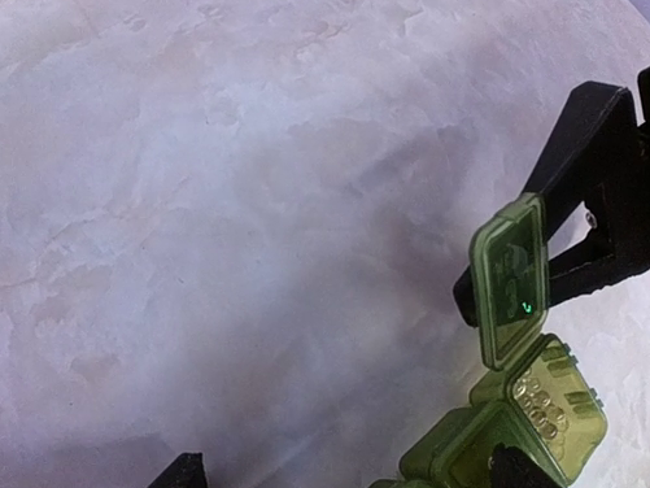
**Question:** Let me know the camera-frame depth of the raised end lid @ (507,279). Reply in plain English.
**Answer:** From the lens, the raised end lid @ (507,279) is about 0.102 m away.

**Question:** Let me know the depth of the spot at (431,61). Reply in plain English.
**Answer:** From the lens, the spot at (431,61) is about 0.178 m away.

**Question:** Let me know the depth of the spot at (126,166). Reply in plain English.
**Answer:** From the lens, the spot at (126,166) is about 0.121 m away.

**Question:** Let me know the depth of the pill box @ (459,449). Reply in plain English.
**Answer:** From the lens, the pill box @ (459,449) is about 0.094 m away.

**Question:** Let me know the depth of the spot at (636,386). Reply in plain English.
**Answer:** From the lens, the spot at (636,386) is about 0.150 m away.

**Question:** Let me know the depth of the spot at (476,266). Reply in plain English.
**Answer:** From the lens, the spot at (476,266) is about 0.097 m away.

